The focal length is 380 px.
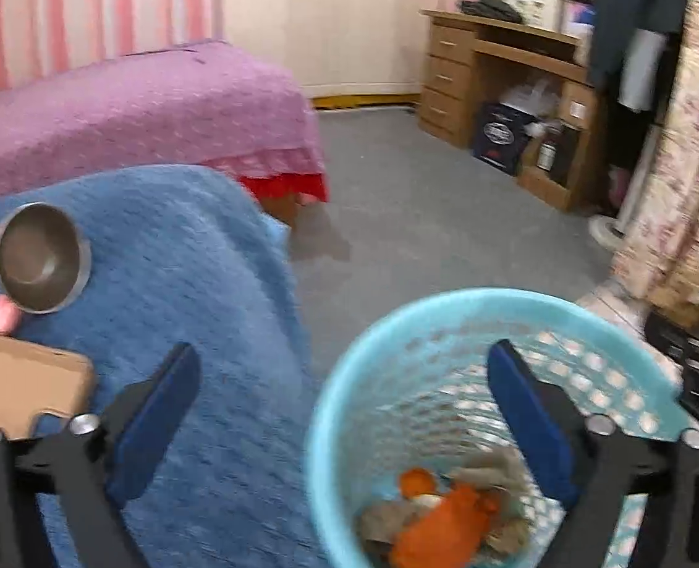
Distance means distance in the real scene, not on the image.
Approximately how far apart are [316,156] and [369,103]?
1.747m

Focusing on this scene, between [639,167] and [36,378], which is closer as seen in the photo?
[36,378]

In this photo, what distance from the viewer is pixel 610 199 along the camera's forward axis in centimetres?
138.6

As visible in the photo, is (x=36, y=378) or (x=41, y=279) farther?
(x=41, y=279)

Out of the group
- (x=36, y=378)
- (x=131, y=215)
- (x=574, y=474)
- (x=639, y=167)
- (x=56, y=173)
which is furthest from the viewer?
(x=639, y=167)

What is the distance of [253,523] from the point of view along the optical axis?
0.457ft

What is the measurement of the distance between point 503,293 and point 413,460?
0.698 ft

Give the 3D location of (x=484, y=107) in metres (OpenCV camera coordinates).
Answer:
(0.695, -0.879, 1.709)

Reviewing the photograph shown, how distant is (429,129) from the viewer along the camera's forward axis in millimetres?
2076

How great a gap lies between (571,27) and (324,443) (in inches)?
79.28

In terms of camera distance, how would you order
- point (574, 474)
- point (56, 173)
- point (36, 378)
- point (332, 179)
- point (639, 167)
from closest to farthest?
1. point (574, 474)
2. point (36, 378)
3. point (56, 173)
4. point (639, 167)
5. point (332, 179)

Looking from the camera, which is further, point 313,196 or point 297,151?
point 313,196

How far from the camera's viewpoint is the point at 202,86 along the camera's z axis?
827 mm

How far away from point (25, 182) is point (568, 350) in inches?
43.61

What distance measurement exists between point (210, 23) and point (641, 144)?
2.748 m

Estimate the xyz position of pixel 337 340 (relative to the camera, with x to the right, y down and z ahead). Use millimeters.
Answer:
(-28, 132, 883)

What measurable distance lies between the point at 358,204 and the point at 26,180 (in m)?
1.102

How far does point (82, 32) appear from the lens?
1.712m

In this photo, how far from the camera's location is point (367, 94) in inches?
94.65

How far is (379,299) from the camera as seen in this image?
1.004 m

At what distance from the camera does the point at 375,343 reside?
0.742 feet

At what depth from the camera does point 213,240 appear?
30.7cm

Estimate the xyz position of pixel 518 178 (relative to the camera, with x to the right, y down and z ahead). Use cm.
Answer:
(79.3, -47.7, 161.3)
